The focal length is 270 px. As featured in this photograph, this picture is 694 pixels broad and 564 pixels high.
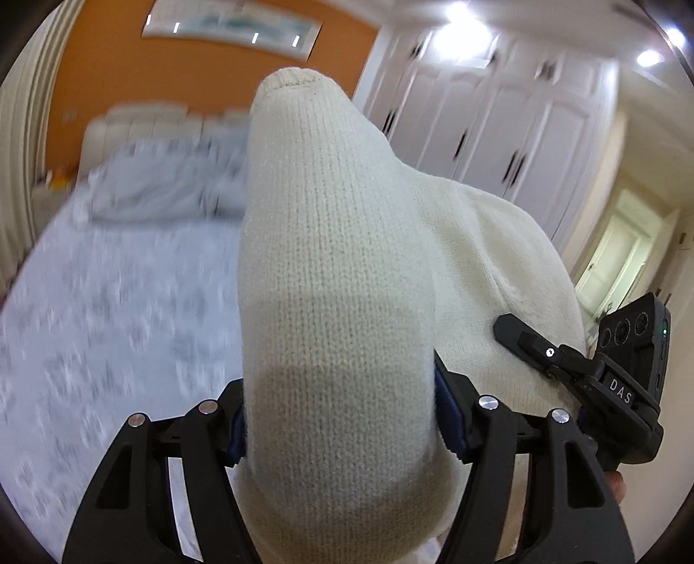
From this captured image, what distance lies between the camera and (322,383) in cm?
7.3

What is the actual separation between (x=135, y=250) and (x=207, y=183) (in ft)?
1.75

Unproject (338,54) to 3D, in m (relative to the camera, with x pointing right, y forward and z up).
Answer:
(-0.067, 1.826, 2.130)

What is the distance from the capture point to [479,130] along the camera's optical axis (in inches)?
57.57

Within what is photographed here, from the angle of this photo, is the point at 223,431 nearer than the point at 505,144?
Yes

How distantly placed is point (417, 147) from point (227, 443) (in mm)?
2257

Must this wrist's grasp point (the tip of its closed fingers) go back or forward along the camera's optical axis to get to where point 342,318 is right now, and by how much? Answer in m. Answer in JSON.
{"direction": "back", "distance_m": 0.052}

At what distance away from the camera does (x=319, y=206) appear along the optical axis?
0.09 meters

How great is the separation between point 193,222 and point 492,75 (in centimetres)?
209.6

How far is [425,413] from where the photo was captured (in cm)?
8.2

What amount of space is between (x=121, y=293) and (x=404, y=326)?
82.0 cm

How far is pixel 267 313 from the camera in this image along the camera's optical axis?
0.08 metres

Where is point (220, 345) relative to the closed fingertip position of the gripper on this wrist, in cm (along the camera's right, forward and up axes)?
(-30.0, 44.9, -11.7)

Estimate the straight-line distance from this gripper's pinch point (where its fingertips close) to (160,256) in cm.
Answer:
91.7

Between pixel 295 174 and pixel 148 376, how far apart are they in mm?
572

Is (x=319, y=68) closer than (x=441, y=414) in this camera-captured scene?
No

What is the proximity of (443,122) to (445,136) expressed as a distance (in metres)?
0.13

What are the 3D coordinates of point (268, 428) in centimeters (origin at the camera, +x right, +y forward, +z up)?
(-2.4, 7.1, -4.5)

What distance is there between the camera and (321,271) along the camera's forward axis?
0.08 metres

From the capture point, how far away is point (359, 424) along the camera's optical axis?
7.2 cm

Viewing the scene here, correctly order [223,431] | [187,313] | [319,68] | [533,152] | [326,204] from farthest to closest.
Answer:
1. [319,68]
2. [533,152]
3. [187,313]
4. [326,204]
5. [223,431]

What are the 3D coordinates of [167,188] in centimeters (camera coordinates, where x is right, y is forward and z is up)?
(-85.0, 100.5, 44.7)

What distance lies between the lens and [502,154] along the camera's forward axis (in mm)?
1368

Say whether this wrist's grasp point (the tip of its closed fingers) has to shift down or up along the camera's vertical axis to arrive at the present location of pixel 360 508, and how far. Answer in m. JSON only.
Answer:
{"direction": "down", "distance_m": 0.040}

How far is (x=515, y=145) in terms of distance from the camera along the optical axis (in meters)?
1.28

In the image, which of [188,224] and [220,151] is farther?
[220,151]

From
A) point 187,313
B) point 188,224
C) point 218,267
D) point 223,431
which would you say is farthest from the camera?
point 188,224
